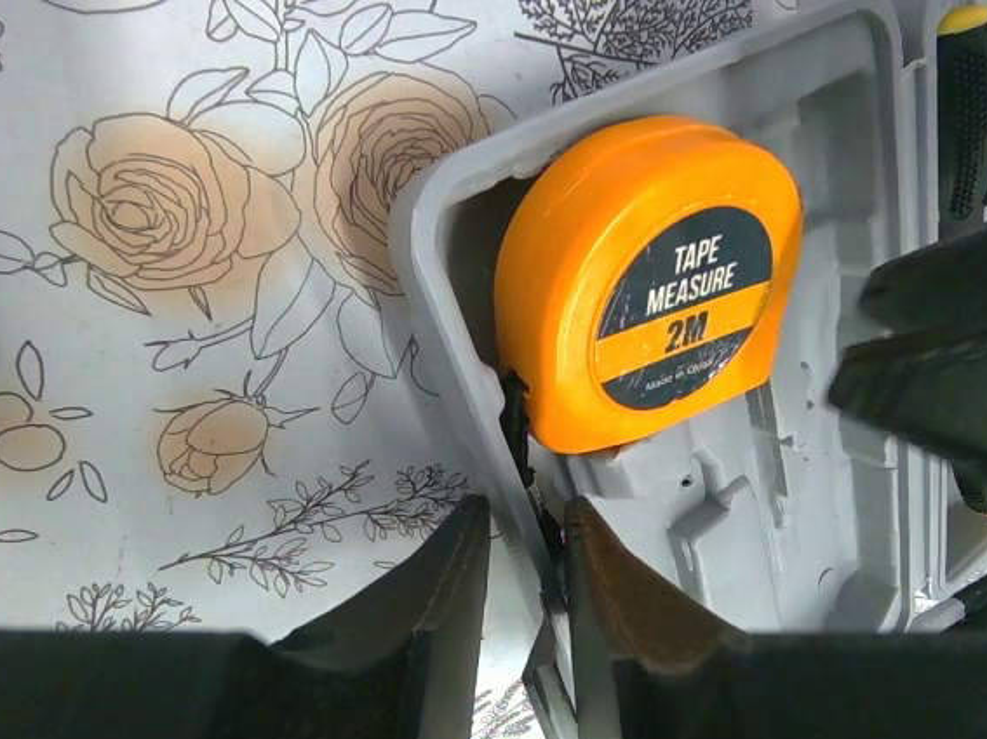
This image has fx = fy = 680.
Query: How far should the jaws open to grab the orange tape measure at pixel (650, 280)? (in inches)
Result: 2.3 inches
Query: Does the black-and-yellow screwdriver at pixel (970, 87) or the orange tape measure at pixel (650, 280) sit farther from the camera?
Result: the black-and-yellow screwdriver
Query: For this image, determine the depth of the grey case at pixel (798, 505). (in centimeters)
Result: 19.8 centimeters
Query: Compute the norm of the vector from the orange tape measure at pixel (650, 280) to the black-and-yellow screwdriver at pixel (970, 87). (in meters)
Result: 0.108 meters
